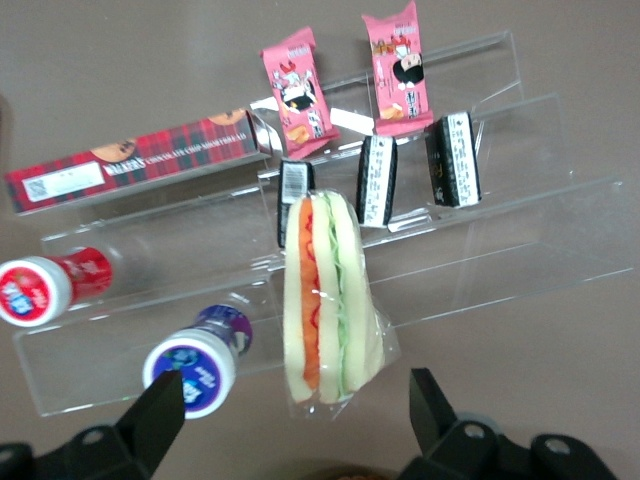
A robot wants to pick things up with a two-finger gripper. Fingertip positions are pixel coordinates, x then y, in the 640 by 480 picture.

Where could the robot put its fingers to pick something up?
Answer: [[420, 174], [478, 164]]

